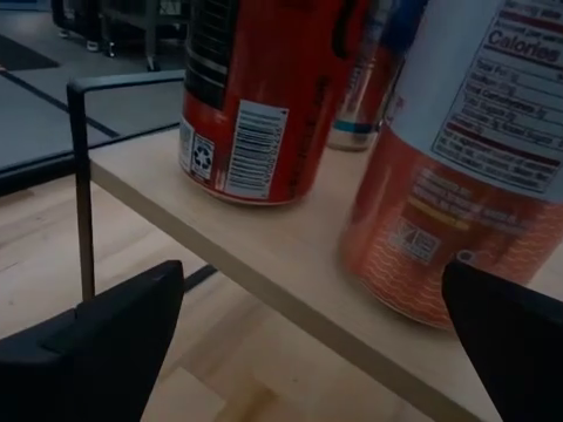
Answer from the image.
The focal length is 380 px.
* **nearer to lens (pixel (141, 366) / pixel (175, 208)):** pixel (141, 366)
* **pixel (116, 179) depth (meters):** 0.17
* **distance camera to pixel (397, 385) (meters):** 0.12
